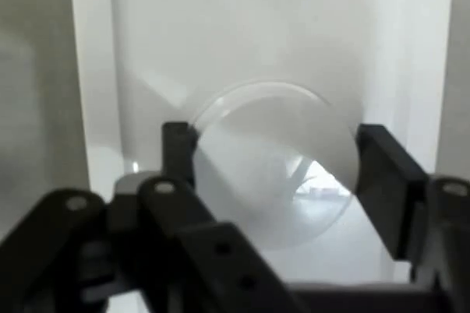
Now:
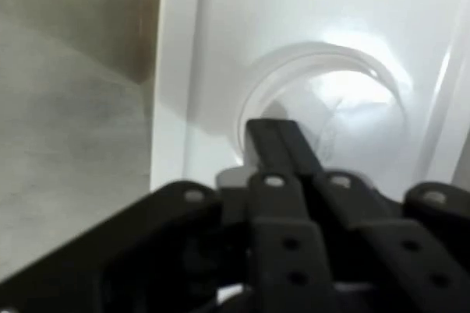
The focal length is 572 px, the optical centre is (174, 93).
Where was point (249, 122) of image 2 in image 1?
moved
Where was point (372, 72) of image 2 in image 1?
moved
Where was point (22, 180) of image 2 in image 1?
out of view
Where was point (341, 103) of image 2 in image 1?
moved
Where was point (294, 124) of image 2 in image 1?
moved
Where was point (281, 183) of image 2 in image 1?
on the gripper
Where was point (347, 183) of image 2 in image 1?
on the gripper
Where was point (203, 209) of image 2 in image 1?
on the gripper
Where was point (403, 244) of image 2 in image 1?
on the gripper
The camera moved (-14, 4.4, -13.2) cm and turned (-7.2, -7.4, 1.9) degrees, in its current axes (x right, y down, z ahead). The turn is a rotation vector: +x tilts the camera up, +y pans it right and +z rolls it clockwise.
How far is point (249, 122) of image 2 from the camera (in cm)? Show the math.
Match in image 1: it moved, so can't triangulate
Estimated depth ≈ 16.1 cm
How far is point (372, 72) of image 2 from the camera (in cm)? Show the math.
Match in image 1: it moved, so can't triangulate
Estimated depth ≈ 17.4 cm
